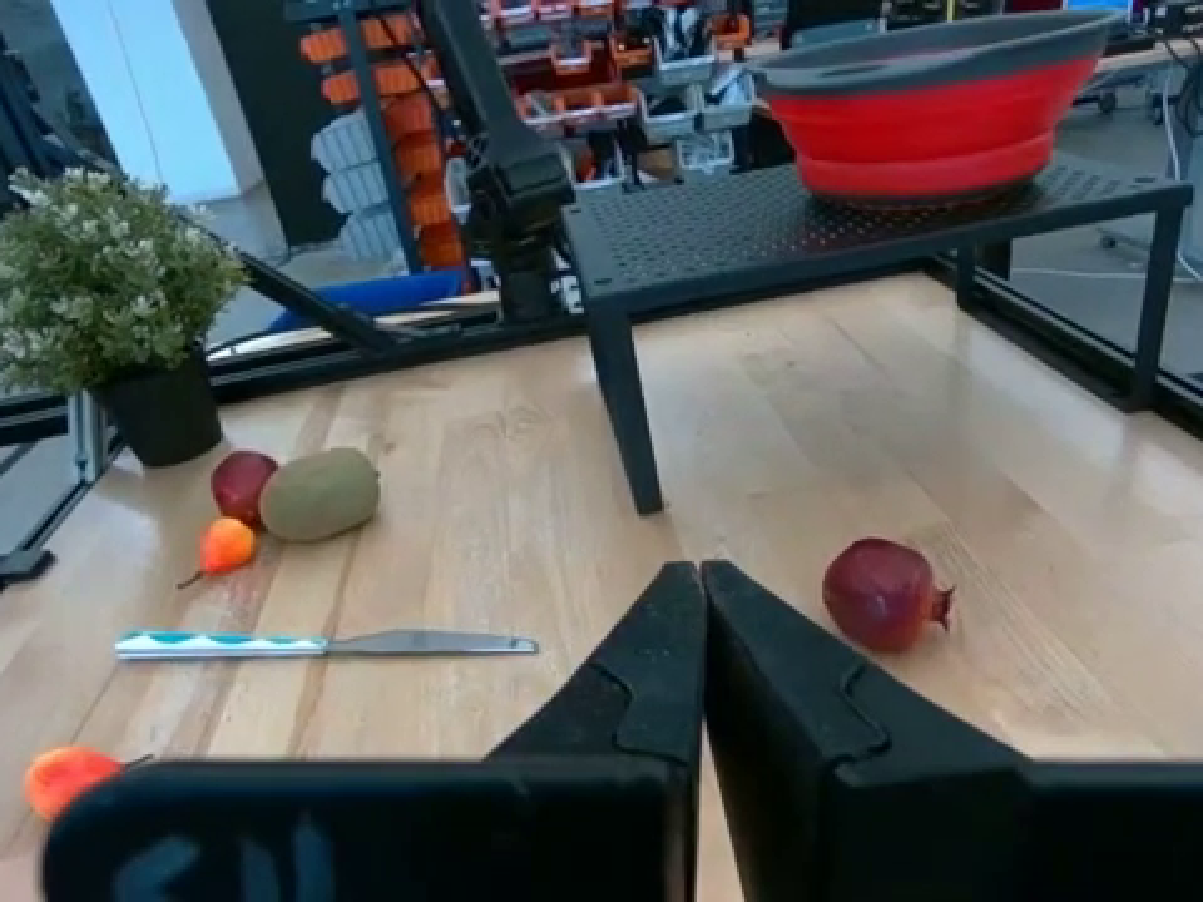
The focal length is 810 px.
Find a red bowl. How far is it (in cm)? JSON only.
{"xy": [921, 111], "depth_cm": 39.5}
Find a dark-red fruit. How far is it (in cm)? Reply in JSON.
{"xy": [888, 602], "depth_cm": 33.4}
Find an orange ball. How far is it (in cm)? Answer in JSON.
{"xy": [68, 767], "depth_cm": 33.6}
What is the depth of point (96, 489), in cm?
61.9
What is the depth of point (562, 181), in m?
0.69
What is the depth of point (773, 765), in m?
0.07
